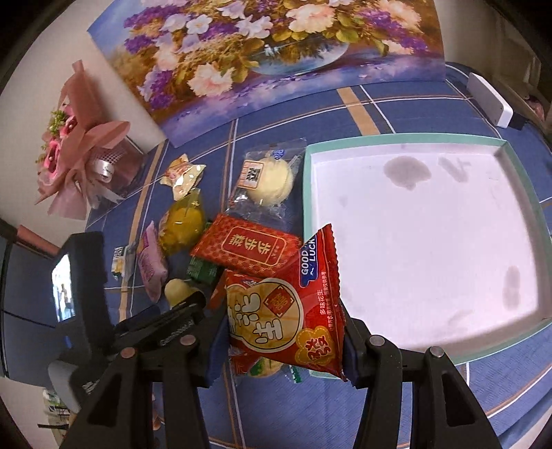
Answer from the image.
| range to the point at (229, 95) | 12.1 inches |
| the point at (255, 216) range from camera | 8.9 inches |
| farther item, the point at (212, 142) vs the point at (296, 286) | the point at (212, 142) |
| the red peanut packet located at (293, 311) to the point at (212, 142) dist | 14.3 inches |
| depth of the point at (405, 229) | 7.1 inches |
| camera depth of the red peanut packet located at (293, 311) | 3.5 inches |
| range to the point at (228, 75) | 10.7 inches |
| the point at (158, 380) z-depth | 2.4 inches |
